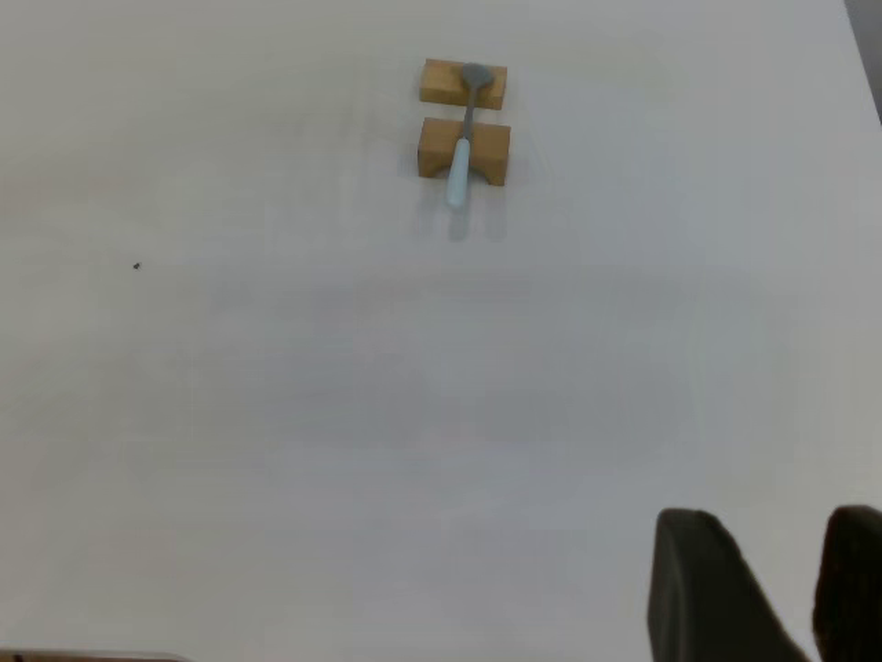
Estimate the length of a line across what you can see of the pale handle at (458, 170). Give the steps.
Physical size ≈ 4.8 cm
Edge pixels: (454, 207), (463, 139)
Size in the image = √((463 − 454)² + (207 − 139)²) = 69 px
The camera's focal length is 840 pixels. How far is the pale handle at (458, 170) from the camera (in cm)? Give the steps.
Depth = focal length × physical size / size in the image = 840 × 4.8 / 69 = 58.4 cm
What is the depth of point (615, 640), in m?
0.44
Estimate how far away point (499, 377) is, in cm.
51.6
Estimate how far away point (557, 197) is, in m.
0.58
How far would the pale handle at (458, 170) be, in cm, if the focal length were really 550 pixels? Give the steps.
Depth = focal length × physical size / size in the image = 550 × 4.8 / 69 = 38.3 cm
